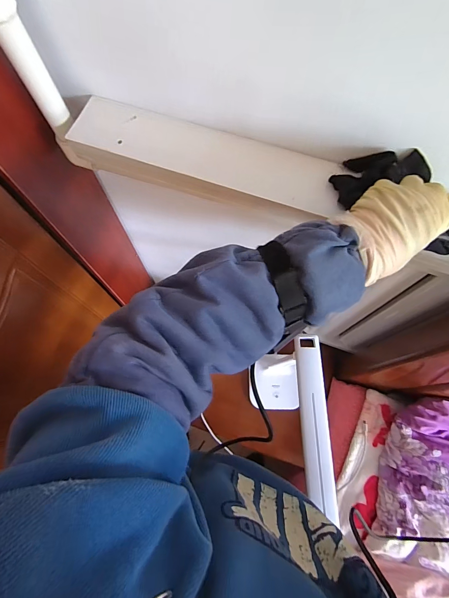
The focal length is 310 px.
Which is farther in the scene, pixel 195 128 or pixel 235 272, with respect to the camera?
pixel 195 128

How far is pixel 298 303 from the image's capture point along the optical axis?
0.904 feet

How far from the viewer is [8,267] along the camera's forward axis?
502 mm

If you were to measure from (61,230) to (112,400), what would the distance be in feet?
1.56

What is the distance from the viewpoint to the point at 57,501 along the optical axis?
14.3 cm

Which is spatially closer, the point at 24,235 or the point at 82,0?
the point at 82,0

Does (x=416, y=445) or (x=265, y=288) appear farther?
(x=416, y=445)

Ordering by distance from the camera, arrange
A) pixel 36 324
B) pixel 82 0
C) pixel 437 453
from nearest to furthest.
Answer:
1. pixel 82 0
2. pixel 36 324
3. pixel 437 453

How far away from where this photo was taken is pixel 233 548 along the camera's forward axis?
21.7 cm

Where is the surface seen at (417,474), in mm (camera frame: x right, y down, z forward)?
(426, 387, 694)

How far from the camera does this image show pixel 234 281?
0.849ft

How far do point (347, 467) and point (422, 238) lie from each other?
673mm

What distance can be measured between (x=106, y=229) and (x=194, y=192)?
361 millimetres

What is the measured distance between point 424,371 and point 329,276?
54.0 centimetres

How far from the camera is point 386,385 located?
2.479 ft

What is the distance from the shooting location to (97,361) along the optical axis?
0.720 feet

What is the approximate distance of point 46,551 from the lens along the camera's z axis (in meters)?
0.13

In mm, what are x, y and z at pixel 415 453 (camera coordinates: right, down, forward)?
(423, 343, 696)

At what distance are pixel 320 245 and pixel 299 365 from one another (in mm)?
331

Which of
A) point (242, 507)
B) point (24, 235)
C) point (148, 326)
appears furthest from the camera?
point (24, 235)

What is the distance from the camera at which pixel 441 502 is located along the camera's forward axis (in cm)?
68.0

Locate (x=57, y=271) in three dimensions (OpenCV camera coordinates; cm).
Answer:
(-32.6, -5.3, 61.3)

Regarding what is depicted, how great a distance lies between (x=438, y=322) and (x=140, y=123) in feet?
1.96
